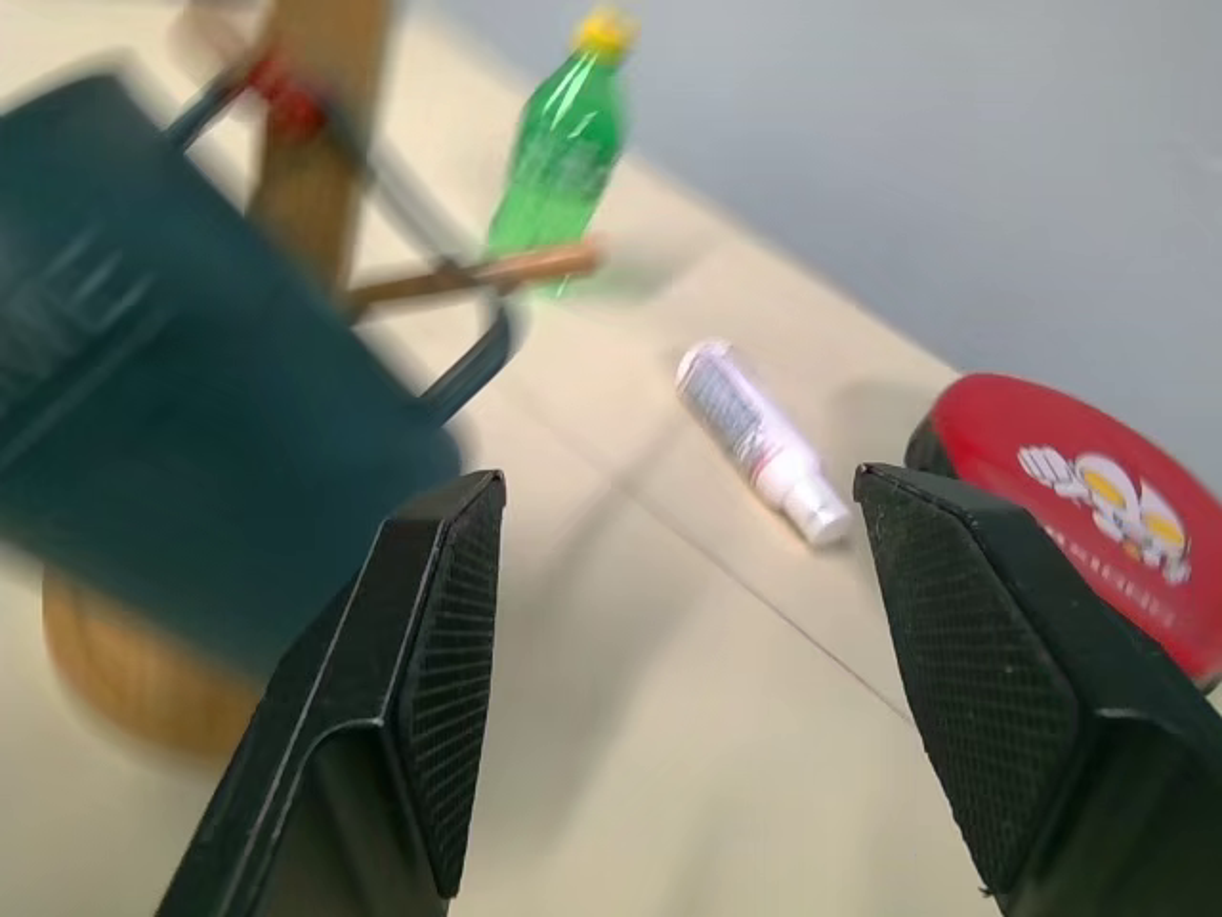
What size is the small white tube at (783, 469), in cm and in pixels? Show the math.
Real size ≈ 13.2 cm
Edges: (690, 352), (839, 539)
Size in pixels = √((839 − 690)² + (539 − 352)²) = 239 px
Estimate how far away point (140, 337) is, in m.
0.108
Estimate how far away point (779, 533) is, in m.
0.379
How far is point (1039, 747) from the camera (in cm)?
6.2
